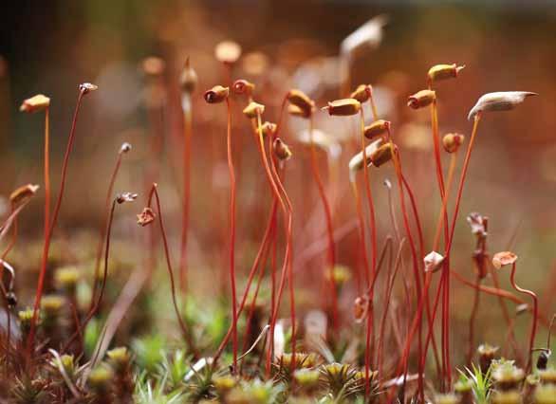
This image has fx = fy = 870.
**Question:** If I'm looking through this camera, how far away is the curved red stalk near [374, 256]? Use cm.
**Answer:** 12.7 cm

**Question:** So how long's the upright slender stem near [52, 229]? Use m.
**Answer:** 0.039 m

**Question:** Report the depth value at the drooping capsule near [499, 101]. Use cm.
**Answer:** 11.9 cm

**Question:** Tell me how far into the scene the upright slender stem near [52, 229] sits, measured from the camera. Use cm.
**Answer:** 12.6 cm

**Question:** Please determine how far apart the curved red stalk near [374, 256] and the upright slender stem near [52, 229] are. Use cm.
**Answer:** 4.7 cm

